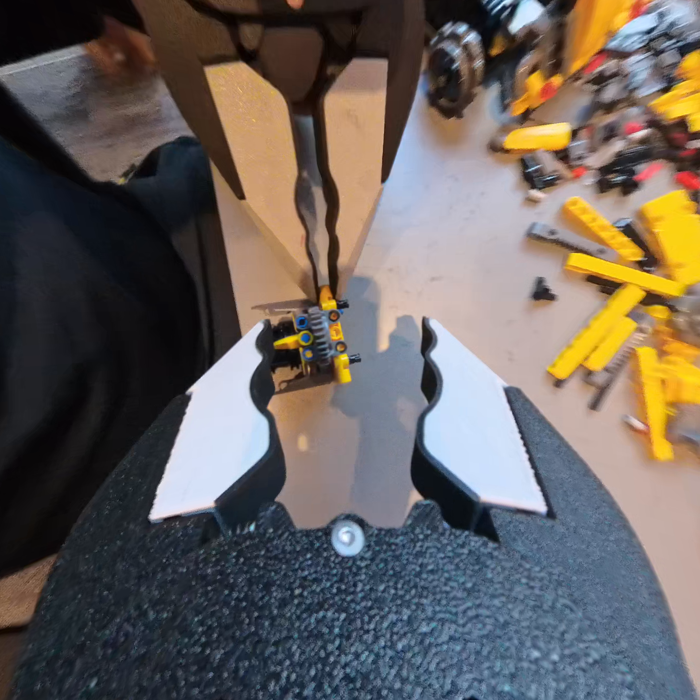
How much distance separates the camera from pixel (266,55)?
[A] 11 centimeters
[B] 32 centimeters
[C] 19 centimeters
A

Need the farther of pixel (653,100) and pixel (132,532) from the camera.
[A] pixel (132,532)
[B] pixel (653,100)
B

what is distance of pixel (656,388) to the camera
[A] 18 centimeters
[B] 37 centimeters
A

